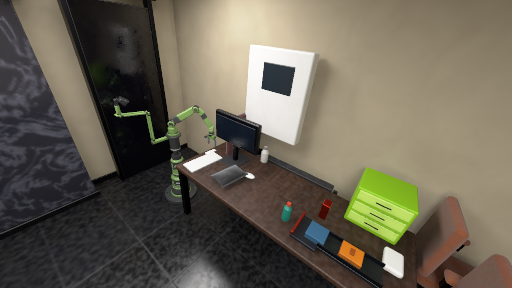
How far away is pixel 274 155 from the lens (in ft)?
7.917

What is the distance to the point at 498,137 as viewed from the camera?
1207mm

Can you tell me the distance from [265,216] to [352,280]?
0.691 metres

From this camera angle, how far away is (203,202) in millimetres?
2534

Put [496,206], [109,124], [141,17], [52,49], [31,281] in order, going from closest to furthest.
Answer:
[496,206] < [31,281] < [52,49] < [141,17] < [109,124]

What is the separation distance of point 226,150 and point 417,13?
198.9 centimetres

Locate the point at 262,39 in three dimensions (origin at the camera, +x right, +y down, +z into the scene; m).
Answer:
(0.069, -1.102, 1.955)

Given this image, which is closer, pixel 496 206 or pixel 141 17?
pixel 496 206

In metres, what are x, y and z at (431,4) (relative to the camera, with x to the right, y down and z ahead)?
(1.120, -0.890, 1.182)

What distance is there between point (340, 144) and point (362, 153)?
208 mm

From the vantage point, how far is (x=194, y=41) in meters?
2.569

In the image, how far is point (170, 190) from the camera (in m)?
2.604

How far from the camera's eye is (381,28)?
136.4cm

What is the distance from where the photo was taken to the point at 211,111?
2.874 metres

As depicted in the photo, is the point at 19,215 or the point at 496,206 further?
the point at 19,215

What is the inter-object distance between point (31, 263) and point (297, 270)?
8.283 ft

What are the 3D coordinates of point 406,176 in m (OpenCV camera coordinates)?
(1.297, 0.280, 1.597)

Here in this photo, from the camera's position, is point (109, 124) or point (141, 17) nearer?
point (141, 17)

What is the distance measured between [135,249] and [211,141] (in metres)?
1.745

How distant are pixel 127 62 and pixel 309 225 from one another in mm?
2677

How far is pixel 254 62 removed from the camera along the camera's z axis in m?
1.903

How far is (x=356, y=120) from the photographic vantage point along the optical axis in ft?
5.514

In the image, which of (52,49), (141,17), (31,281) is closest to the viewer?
(31,281)
